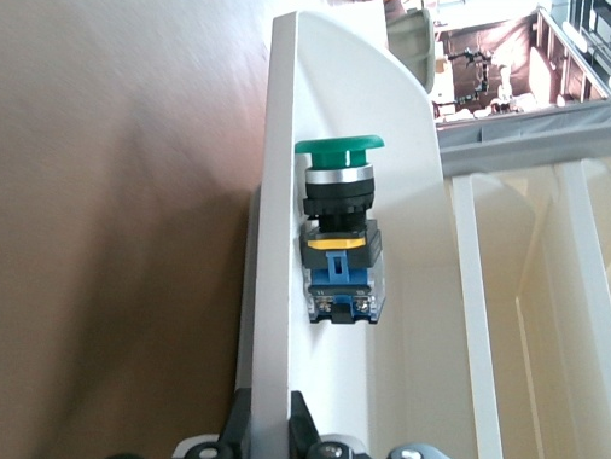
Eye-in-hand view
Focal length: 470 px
### From this vantage point, how far off is the thin wall at <273, 247>?
A. 22.9 centimeters
B. 15.6 centimeters
B. 15.6 centimeters

### Which is closer to the camera if you compare pixel <515, 166> and the button at <337, 228>?
A. pixel <515, 166>
B. the button at <337, 228>
B. the button at <337, 228>

### Which is closest to the camera between pixel <510, 408> and pixel <42, 439>?
A. pixel <42, 439>
B. pixel <510, 408>
A. pixel <42, 439>

### which of pixel <475, 271> and pixel <126, 429> does the camera see from farther away
A. pixel <475, 271>
B. pixel <126, 429>
A. pixel <475, 271>

